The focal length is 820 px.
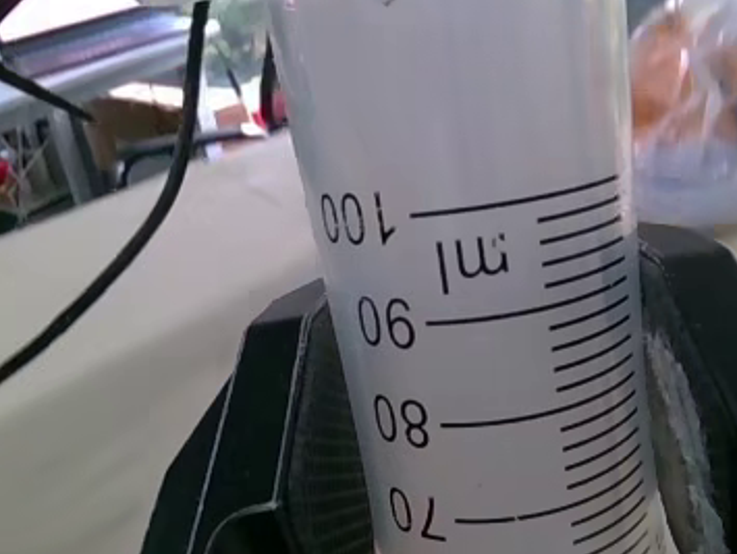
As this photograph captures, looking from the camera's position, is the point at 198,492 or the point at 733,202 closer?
the point at 198,492

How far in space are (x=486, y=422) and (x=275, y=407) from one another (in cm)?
2.0

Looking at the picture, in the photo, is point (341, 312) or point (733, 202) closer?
point (341, 312)

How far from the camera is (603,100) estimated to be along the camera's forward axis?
75 mm

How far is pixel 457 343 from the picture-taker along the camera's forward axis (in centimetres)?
7.5

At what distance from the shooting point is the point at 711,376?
6.4 centimetres

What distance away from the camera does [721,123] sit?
0.462 m

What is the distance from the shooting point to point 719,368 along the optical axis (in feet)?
0.212

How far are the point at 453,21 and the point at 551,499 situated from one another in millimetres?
46

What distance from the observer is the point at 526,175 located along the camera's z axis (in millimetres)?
72

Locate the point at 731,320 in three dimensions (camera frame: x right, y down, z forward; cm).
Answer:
(3.1, 0.4, 6.9)

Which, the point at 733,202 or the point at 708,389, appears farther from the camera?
the point at 733,202

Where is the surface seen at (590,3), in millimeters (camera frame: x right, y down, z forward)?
(20, -25, 73)

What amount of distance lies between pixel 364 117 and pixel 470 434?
3.1cm

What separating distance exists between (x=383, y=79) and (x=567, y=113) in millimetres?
17

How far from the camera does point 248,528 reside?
6.2 centimetres

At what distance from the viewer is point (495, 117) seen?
7.1 centimetres

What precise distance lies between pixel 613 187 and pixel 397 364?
0.086ft

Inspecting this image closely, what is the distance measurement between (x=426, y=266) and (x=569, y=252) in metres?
0.013

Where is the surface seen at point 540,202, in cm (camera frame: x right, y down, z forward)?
(1.5, -0.7, 7.2)

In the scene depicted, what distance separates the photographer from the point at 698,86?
471mm
